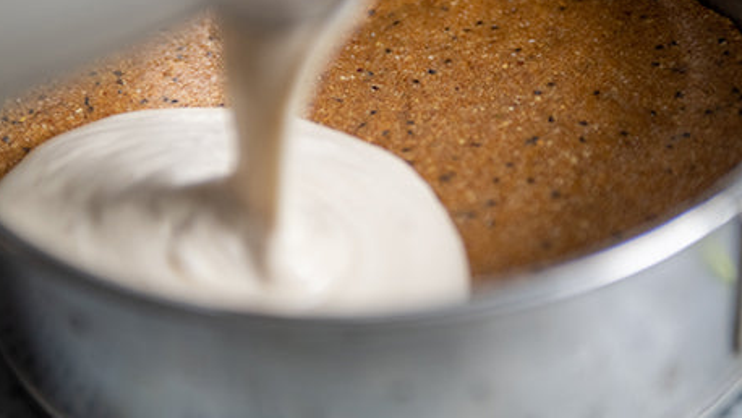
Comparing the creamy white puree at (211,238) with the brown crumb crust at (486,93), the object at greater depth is the brown crumb crust.
